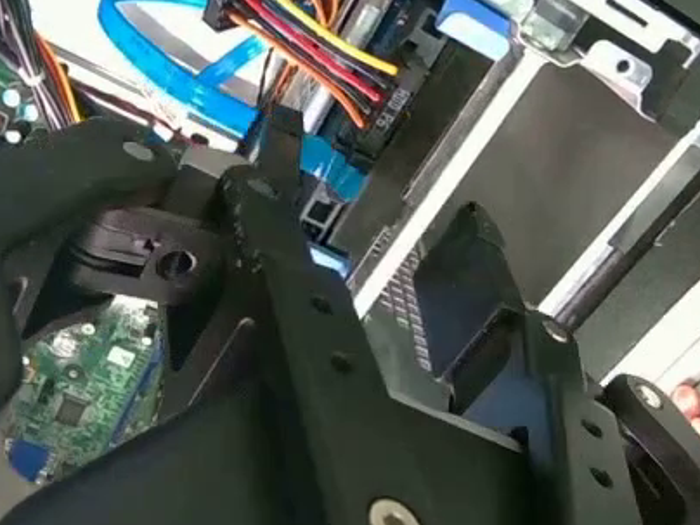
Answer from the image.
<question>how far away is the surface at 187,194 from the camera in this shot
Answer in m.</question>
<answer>0.111 m.</answer>
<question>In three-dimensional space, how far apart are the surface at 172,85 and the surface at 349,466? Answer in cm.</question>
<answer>12.3 cm.</answer>
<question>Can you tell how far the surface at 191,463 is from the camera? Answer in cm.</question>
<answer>6.9 cm.</answer>
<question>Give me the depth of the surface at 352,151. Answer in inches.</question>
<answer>6.6 in.</answer>
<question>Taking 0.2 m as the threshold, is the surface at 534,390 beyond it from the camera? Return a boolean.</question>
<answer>False</answer>
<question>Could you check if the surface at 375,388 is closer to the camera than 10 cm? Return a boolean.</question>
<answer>True</answer>
